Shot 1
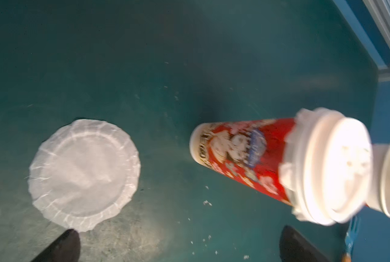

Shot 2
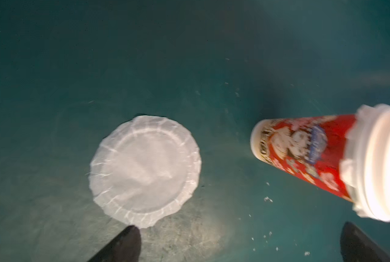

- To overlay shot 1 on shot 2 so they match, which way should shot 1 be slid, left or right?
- right
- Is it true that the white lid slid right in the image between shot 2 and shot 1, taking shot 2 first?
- no
